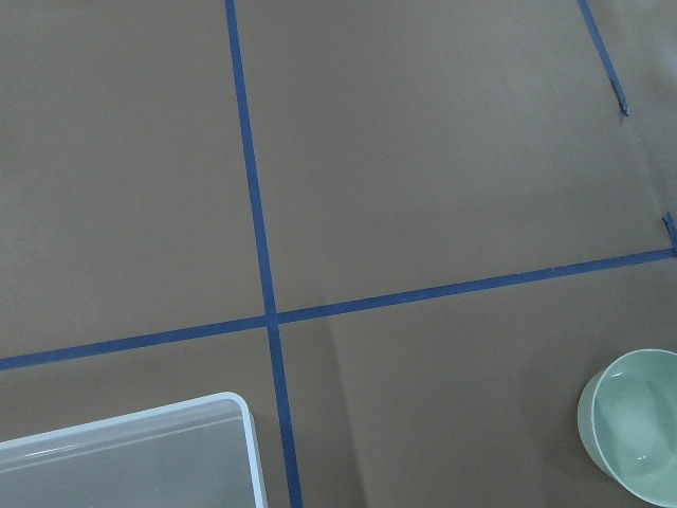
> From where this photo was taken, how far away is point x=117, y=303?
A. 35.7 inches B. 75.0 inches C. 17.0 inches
C
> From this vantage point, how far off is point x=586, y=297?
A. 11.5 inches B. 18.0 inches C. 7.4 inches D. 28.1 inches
B
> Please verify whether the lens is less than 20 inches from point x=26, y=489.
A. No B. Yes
B
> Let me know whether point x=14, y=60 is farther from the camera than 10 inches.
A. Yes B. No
A
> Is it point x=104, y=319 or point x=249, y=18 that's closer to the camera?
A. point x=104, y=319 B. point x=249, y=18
A
